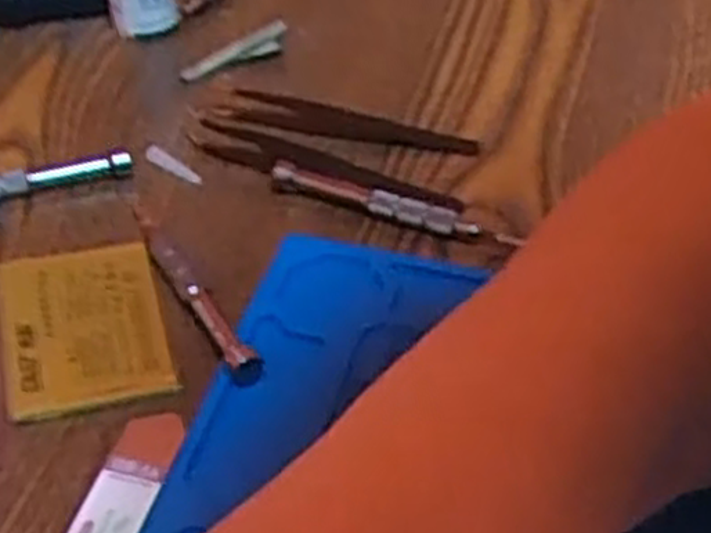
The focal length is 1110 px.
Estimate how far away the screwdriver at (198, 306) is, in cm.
39.4
